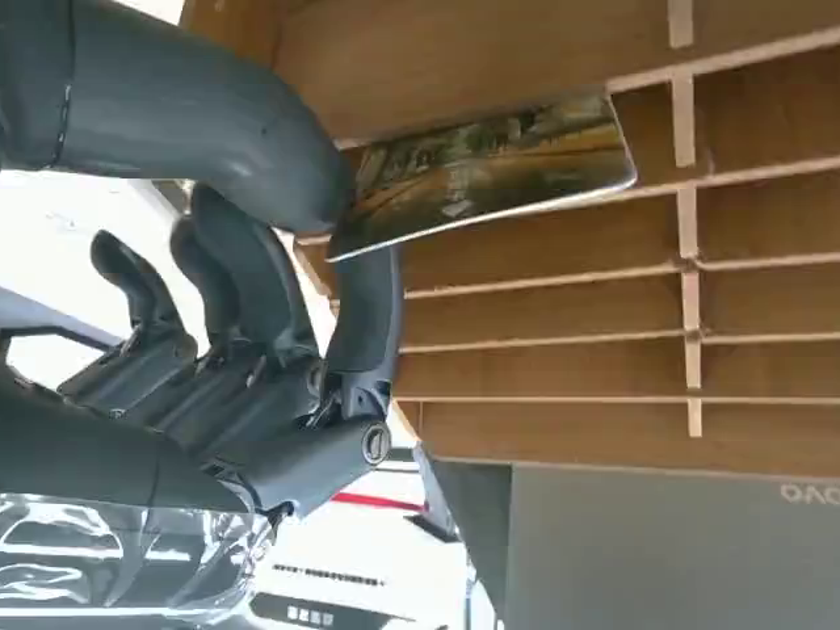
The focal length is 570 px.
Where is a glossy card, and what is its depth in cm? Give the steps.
Pixel: (484, 172)
Edge pixels: (352, 202), (624, 136)
Span in the image = √((624 − 352)² + (202 − 136)²) = 280 px
True span ≈ 5.3 cm
Depth = focal length × true span ÷ span in the image = 570 × 5.3 ÷ 280 = 10.8 cm
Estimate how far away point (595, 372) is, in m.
0.176
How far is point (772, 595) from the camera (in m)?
0.280
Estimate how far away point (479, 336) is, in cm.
17.4
